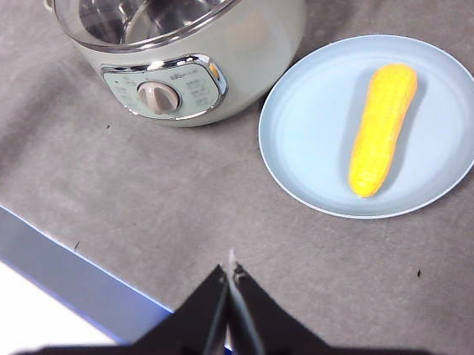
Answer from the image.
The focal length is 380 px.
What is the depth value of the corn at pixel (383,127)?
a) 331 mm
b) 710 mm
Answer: a)
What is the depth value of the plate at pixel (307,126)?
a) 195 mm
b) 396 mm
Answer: b)
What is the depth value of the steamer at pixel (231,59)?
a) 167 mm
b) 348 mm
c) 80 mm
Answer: b)
